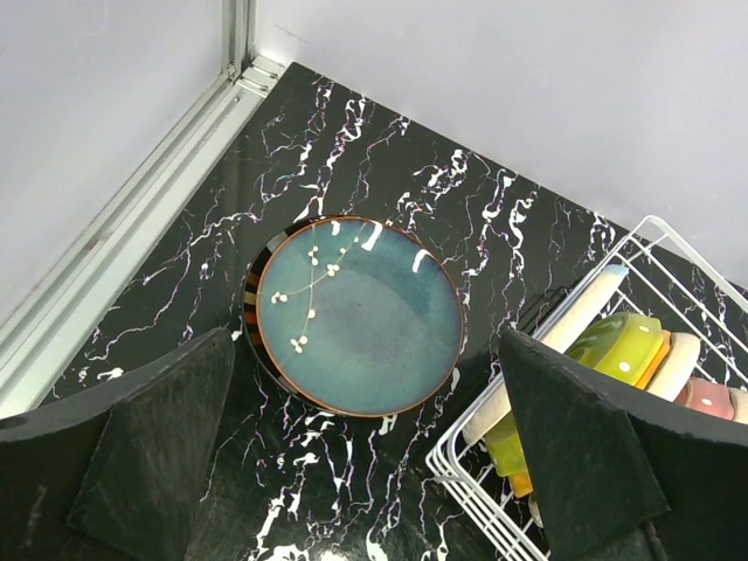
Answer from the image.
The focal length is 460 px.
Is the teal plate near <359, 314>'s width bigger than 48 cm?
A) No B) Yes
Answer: A)
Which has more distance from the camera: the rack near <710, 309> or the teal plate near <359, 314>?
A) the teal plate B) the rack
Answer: B)
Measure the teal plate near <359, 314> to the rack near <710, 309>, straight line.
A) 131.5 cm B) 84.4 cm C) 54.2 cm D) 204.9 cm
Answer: C)
